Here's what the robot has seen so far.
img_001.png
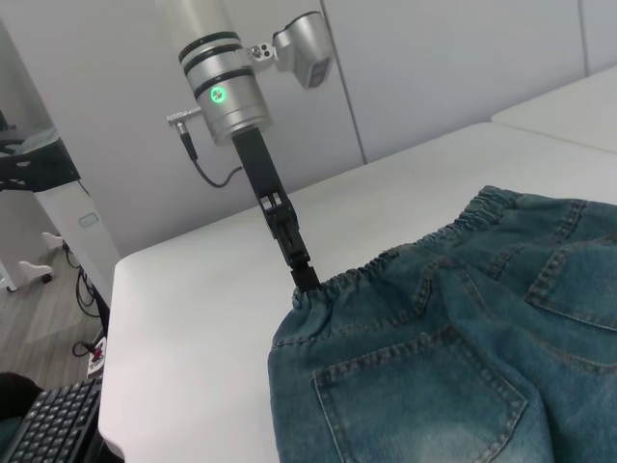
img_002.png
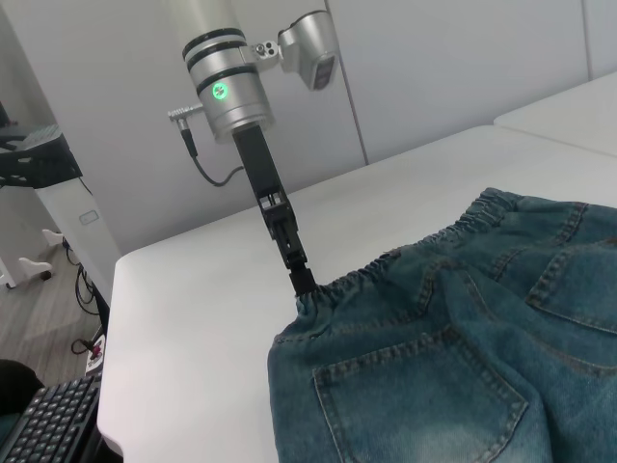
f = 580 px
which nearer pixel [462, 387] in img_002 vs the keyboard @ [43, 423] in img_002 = pixel [462, 387] in img_002
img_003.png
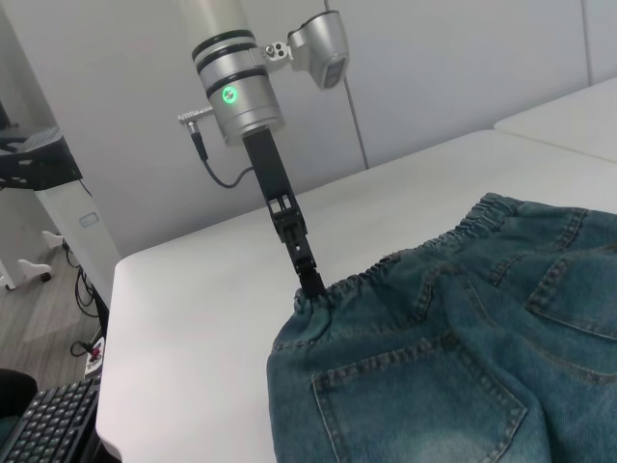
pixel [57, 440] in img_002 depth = 799 millimeters
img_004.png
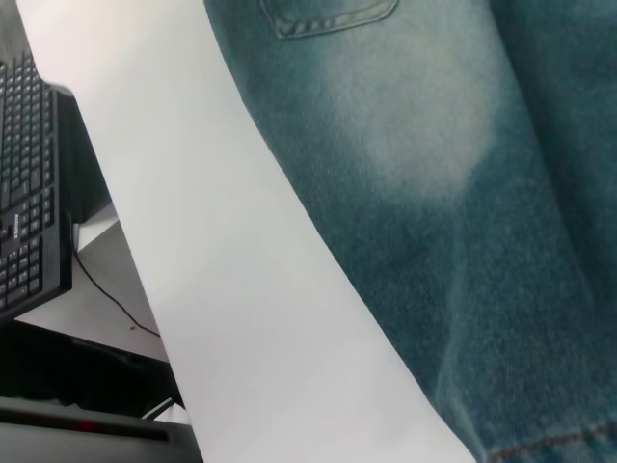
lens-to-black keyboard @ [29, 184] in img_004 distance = 753 millimeters
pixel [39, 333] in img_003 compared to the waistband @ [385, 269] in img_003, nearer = the waistband @ [385, 269] in img_003
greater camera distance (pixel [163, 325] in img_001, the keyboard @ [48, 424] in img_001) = the keyboard @ [48, 424] in img_001
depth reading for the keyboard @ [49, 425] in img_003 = 837 millimeters
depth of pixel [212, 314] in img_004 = 299 millimeters
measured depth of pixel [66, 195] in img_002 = 1479 millimeters
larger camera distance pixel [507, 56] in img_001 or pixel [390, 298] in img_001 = pixel [507, 56] in img_001
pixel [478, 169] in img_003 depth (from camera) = 748 millimeters
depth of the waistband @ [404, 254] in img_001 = 528 millimeters
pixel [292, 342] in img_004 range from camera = 270 millimeters
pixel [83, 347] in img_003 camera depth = 1998 millimeters
